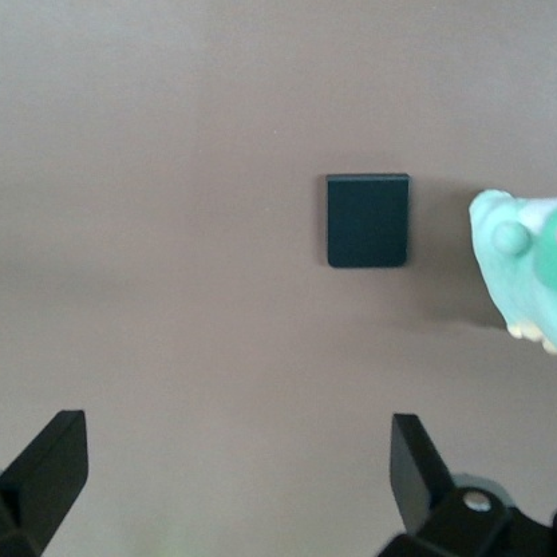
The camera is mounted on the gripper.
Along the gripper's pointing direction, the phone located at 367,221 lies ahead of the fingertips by 307 mm.
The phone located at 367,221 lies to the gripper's right.
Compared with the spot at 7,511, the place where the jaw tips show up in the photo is higher.
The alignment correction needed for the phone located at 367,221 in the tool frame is 94 mm to the right and 39 mm up.
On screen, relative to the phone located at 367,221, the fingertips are lower.
